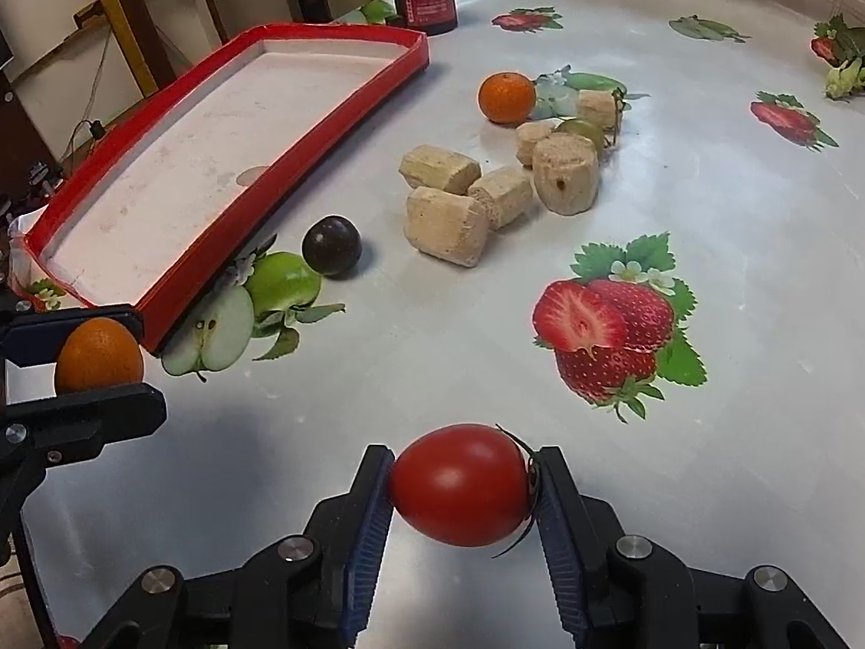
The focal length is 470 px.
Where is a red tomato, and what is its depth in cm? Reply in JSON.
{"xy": [462, 485], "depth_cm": 10.1}
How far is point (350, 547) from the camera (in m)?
0.08
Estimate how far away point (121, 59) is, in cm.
137.4
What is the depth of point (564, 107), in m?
0.28
